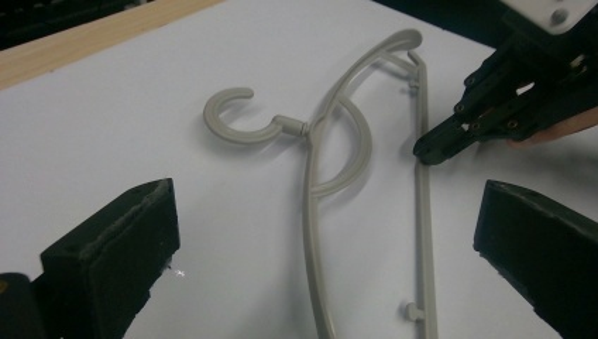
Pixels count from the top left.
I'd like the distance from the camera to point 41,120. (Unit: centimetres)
About 24.3 cm from the camera.

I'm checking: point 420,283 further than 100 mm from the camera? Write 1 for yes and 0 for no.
1

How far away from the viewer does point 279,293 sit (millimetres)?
Its depth is about 184 mm.

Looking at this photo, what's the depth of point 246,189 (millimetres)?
Roughly 227 mm from the viewpoint.

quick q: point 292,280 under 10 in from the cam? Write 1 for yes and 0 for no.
1

